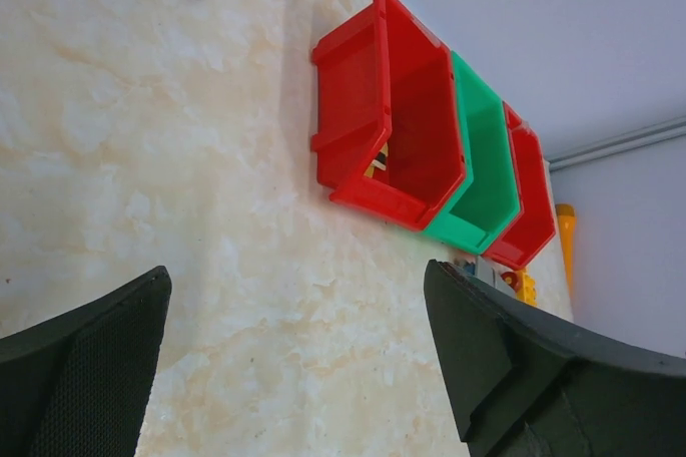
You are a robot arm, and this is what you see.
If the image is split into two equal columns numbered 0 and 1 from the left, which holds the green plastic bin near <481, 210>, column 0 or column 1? column 1
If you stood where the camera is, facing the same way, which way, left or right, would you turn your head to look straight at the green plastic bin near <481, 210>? right
